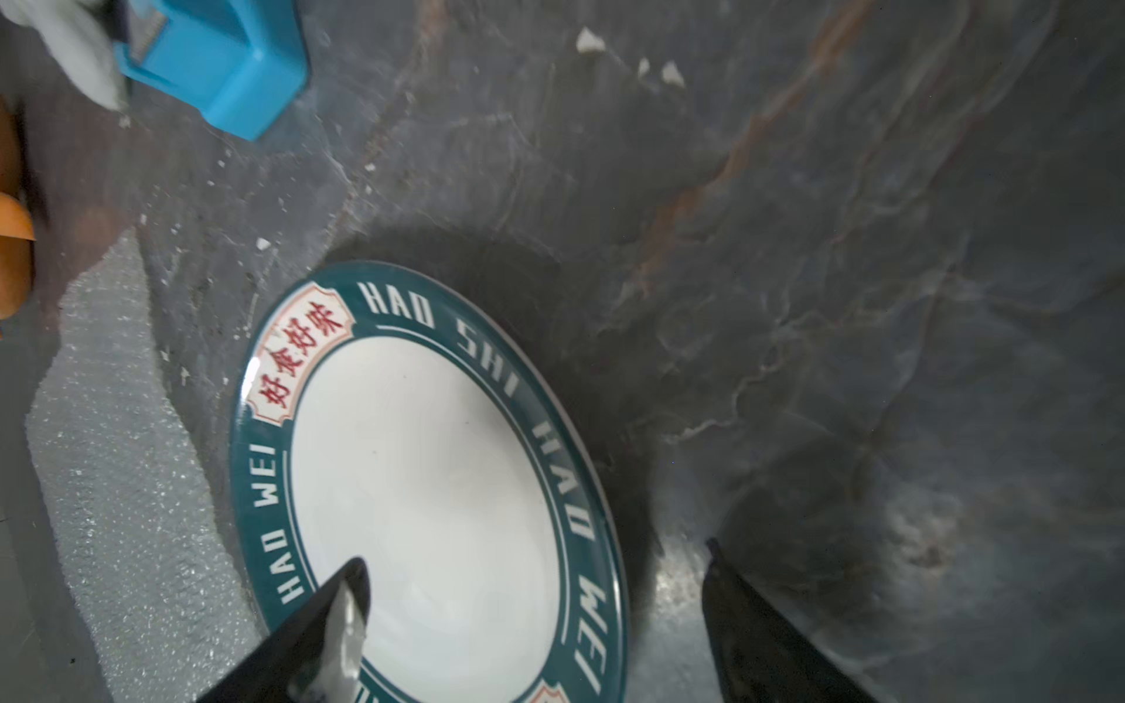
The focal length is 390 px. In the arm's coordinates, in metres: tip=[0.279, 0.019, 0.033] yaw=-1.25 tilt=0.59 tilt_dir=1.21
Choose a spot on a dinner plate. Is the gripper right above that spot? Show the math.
Dinner plate: pixel (420, 474)
Spot straight below the gripper: (571, 548)
Offset right in the picture ≈ -0.062 m
Offset up in the picture ≈ 0.005 m
Picture right, in the arm's axes = (cos(yaw), sin(yaw)) = (cos(-1.25), sin(-1.25)) = (0.315, -0.949)
Picture up, in the arm's axes = (-sin(yaw), cos(yaw)) = (0.949, 0.315)
Move = offset right × picture right + offset up × picture up = -0.062 × (0.315, -0.949) + 0.005 × (0.949, 0.315) = (-0.015, 0.060) m
New position = tip + move = (0.279, 0.019) + (-0.015, 0.060) = (0.264, 0.079) m
Distance to move = √((-0.015)² + 0.060²) = 0.062 m
Lined up (within 0.02 m)? 0.062 ≥ 0.02, so no
